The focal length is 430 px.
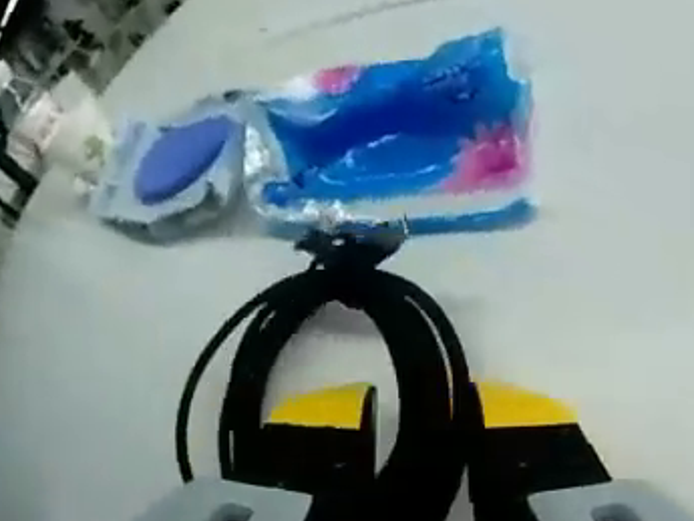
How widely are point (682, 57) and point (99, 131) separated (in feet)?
1.42

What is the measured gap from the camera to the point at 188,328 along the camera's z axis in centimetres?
20.7

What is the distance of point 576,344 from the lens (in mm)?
115

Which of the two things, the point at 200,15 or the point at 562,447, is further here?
the point at 200,15

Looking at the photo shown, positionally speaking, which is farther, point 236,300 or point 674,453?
point 236,300

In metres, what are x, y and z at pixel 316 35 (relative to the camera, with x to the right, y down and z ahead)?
(-0.029, -0.181, 0.310)

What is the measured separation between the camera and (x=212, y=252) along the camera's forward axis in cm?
22.8

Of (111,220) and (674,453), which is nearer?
(674,453)

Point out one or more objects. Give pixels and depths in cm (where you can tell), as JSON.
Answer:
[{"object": "blue packet", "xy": [399, 141], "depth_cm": 17.9}, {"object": "blue disc", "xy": [178, 165], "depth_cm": 27.5}, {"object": "black cable", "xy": [433, 417]}]

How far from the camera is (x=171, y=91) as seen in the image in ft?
1.39

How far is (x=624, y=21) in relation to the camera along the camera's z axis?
0.524 feet

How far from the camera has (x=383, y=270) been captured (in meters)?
0.15

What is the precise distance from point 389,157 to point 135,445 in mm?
194

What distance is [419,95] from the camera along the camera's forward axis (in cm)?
16.2

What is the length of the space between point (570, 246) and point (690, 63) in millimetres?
114

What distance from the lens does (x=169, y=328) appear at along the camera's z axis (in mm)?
215

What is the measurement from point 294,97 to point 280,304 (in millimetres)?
114

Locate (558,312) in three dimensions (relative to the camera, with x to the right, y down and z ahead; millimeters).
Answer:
(66, 18, 122)
